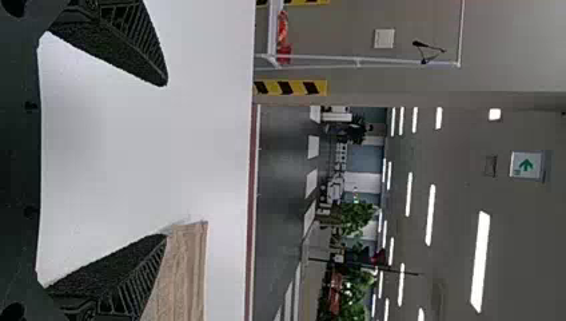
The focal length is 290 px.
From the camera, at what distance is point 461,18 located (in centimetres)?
164.1

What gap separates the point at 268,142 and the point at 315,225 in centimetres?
519.0

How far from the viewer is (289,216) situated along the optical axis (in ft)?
16.631

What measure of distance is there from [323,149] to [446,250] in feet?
17.259

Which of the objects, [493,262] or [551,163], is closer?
[551,163]

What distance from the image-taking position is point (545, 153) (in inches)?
101.17

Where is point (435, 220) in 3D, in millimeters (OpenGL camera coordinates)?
(3042, -1209, -5728)

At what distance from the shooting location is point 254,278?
338.1cm

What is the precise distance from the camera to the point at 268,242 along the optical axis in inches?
154.70

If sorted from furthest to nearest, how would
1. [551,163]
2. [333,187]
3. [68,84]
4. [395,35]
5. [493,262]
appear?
[333,187]
[493,262]
[551,163]
[395,35]
[68,84]

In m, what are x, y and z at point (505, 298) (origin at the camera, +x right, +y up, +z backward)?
(2.352, -1.478, -3.030)

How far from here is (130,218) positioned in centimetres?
29.0

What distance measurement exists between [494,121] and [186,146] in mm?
4257

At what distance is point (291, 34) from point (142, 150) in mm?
2000

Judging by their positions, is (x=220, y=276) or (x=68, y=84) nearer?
(x=68, y=84)

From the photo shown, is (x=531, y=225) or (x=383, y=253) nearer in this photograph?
(x=531, y=225)

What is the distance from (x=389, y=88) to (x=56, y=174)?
1.998 metres

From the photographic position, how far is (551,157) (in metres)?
2.489

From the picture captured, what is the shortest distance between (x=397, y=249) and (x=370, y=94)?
8.385 meters

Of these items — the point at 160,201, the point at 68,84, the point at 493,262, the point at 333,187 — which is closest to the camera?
the point at 68,84

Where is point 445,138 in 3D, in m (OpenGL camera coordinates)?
(3.091, 0.398, -5.485)

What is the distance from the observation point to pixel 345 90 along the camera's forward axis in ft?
6.630

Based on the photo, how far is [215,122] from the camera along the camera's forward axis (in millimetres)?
446
